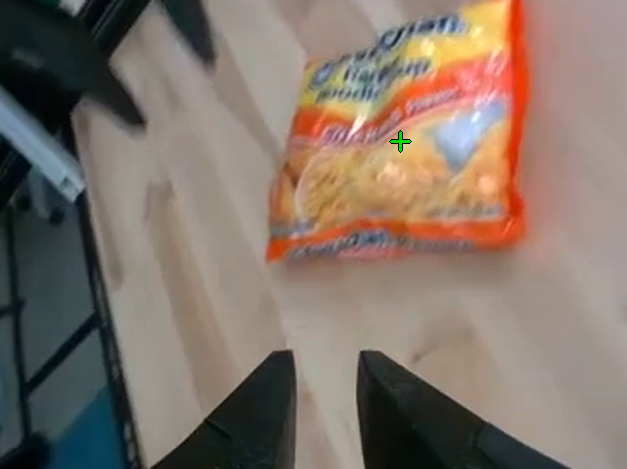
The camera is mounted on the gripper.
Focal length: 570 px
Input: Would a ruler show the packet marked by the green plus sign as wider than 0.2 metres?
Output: No
